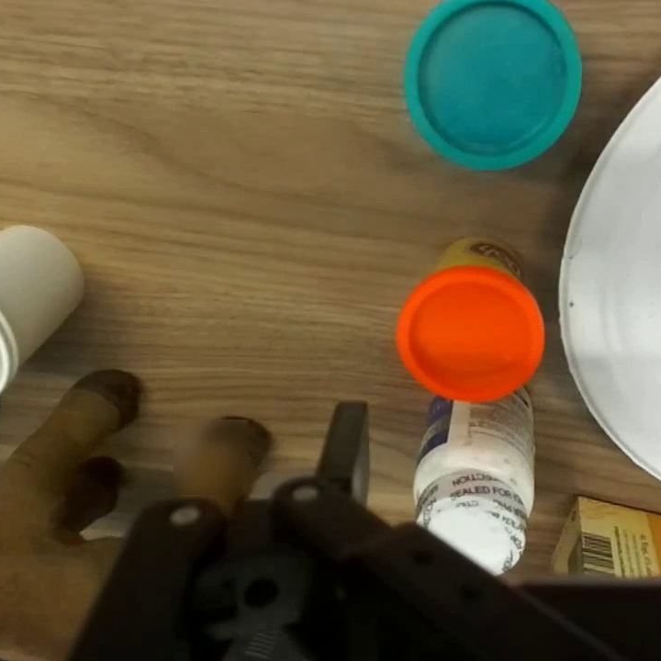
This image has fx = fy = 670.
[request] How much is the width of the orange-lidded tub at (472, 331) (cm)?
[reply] Approximately 5.1 centimetres.
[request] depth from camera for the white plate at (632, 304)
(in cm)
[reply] Approximately 26.9 centimetres.
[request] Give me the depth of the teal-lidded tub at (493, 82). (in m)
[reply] Approximately 0.196 metres.
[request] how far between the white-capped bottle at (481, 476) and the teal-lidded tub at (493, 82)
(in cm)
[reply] Approximately 12.8 centimetres.
